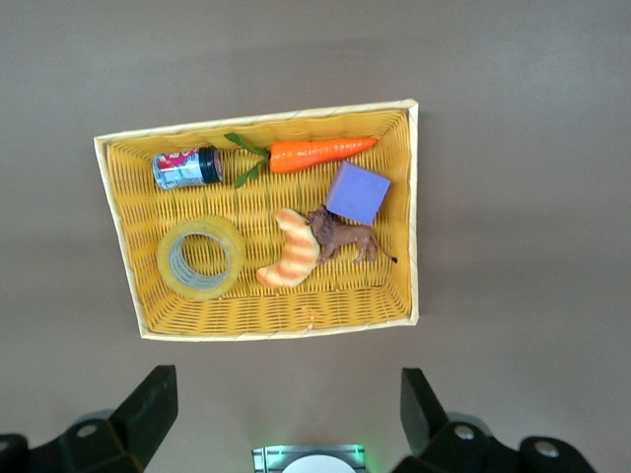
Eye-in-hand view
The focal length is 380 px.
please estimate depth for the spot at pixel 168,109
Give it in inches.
19.9 inches.
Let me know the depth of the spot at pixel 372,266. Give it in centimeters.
55.4 centimeters.
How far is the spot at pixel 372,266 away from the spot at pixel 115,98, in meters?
0.418 meters.
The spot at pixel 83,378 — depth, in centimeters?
61.2 centimeters.
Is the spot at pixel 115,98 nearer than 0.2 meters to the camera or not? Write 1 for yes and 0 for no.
0
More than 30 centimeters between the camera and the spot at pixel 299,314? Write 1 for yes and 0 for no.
1
